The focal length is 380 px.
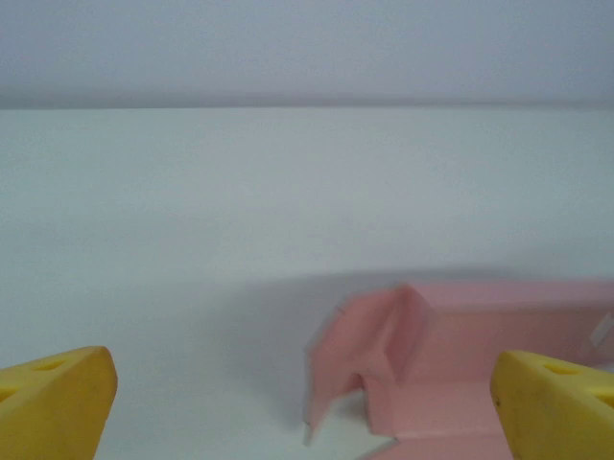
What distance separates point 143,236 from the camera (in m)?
0.36

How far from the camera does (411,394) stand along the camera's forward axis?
0.28 meters

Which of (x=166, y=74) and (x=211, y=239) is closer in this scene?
(x=211, y=239)

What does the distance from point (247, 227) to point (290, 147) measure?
0.14 metres

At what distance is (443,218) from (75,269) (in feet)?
1.21

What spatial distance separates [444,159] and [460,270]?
182 millimetres

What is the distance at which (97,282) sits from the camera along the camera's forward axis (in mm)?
319

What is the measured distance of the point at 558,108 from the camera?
0.62 metres

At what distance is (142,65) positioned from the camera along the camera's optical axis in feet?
1.60

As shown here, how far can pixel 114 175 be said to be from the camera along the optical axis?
0.41 metres

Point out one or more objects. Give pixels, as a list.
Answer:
- paper box (460, 327)

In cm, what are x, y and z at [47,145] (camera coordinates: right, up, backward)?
(-29.5, 9.8, -42.8)

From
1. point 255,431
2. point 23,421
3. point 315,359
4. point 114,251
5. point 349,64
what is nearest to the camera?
point 23,421

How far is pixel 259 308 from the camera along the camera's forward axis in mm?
320

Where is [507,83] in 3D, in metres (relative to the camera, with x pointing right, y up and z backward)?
(0.333, 0.240, -0.611)

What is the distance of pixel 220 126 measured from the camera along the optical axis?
19.23 inches

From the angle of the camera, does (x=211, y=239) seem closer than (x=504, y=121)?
Yes

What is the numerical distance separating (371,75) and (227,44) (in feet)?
0.69
